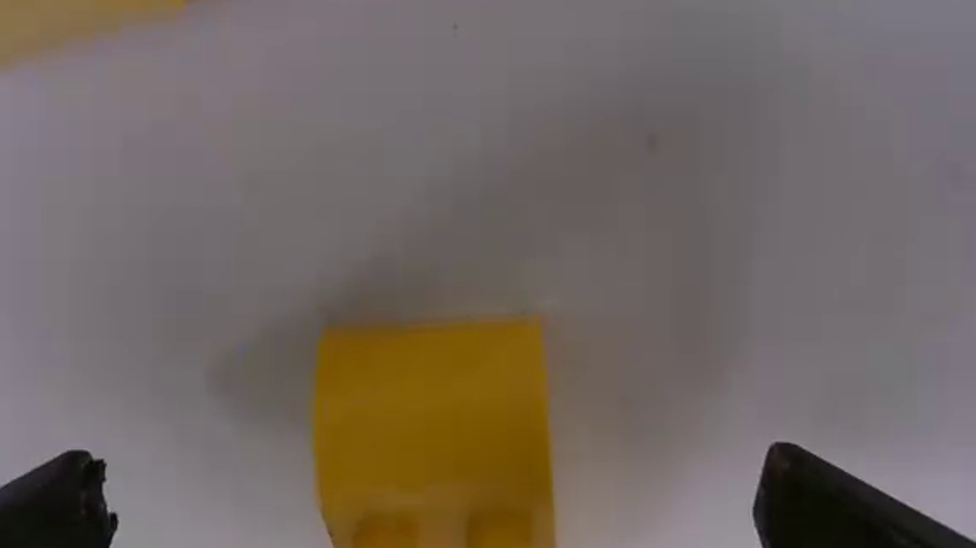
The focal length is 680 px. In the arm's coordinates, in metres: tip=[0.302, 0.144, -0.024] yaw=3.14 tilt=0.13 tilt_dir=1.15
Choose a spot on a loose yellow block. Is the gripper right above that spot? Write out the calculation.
Loose yellow block: pixel (440, 473)
Where the gripper would land: (431, 486)
Error right in the picture ≈ 0.002 m
Error up in the picture ≈ 0.011 m
Picture right, in the arm's axes = (cos(yaw), sin(yaw)) = (cos(3.14), sin(3.14)) = (-1.000, 0.002)
Picture up, in the arm's axes = (-sin(yaw), cos(yaw)) = (-0.002, -1.000)
Move = error right × picture right + error up × picture up = 0.002 × (-1.000, 0.002) + 0.011 × (-0.002, -1.000) = (-0.002, -0.011) m
New position = tip + move = (0.302, 0.144) + (-0.002, -0.011) = (0.300, 0.133) m
Distance to move = √((-0.002)² + (-0.011)²) = 0.011 m
Lined up (within 0.02 m)? 0.011 < 0.02, so yes
